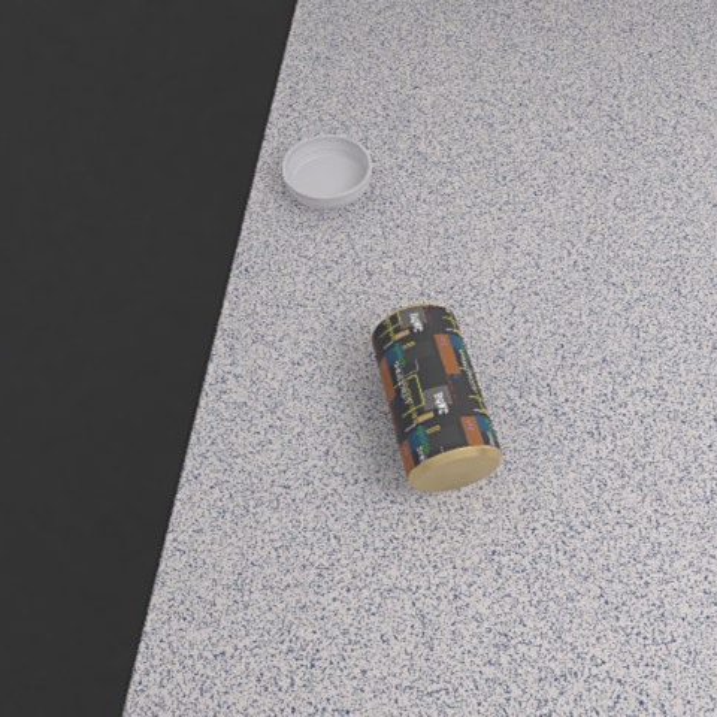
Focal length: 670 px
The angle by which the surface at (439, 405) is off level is 6 degrees.
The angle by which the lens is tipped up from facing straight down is 31 degrees.
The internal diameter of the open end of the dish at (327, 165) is 77 mm.
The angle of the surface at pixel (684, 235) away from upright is 90 degrees.
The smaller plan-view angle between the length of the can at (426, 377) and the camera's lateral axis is 78 degrees.
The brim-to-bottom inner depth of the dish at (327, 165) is 19 mm.
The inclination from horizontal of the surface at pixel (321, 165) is 1 degree.
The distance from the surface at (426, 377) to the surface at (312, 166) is 289 mm.
